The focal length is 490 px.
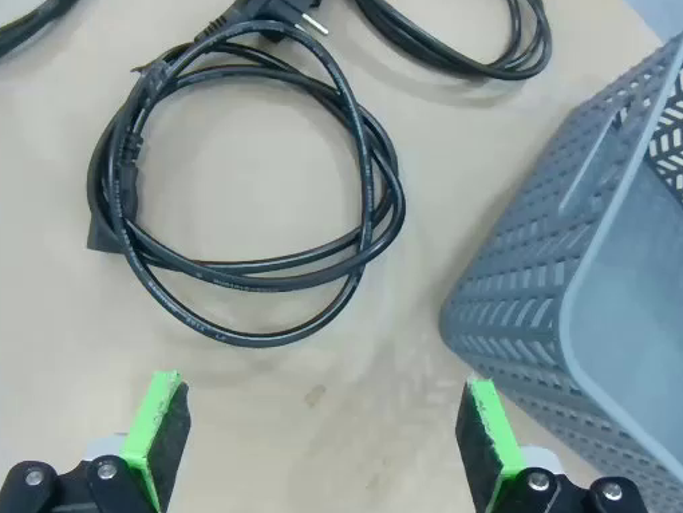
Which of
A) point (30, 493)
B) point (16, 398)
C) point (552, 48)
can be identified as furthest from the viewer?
point (552, 48)

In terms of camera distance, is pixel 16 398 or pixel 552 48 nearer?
pixel 16 398

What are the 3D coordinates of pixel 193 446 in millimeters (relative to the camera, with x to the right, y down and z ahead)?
(-78, 99, 233)

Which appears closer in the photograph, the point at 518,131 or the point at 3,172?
the point at 3,172

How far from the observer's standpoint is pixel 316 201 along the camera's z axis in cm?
26.0

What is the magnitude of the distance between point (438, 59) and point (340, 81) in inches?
2.76

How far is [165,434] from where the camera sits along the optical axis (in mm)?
112

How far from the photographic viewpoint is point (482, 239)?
27.7 cm

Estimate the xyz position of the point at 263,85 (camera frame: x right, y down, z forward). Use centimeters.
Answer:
(-4.5, -9.7, 26.2)

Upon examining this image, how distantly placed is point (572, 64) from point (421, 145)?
147 millimetres

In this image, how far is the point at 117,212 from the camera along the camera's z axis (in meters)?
0.201

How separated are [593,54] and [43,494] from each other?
1.321 feet

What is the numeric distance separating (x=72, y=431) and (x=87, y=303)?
70mm

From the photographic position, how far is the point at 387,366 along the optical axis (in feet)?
0.843

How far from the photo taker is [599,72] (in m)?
0.314

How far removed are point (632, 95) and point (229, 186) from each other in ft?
0.702

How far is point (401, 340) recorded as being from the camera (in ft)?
0.853

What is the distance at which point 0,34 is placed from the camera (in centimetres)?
22.0

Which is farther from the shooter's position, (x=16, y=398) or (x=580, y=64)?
(x=580, y=64)

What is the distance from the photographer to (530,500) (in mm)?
83

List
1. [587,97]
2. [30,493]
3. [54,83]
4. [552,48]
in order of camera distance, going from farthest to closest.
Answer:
[587,97]
[552,48]
[54,83]
[30,493]

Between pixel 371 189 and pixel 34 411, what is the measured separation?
22.1cm

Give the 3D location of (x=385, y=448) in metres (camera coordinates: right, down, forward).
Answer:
(0.023, 0.105, 0.251)
